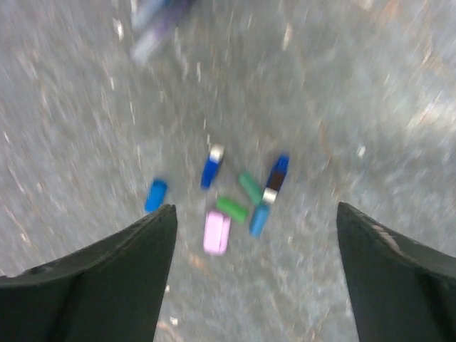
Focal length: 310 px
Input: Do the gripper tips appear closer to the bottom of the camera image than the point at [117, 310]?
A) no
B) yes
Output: A)
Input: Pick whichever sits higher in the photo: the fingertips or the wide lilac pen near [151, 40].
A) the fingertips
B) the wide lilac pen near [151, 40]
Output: B)
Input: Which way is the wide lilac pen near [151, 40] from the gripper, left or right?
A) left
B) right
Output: A)
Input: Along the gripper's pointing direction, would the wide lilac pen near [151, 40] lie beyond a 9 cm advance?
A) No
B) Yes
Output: B)
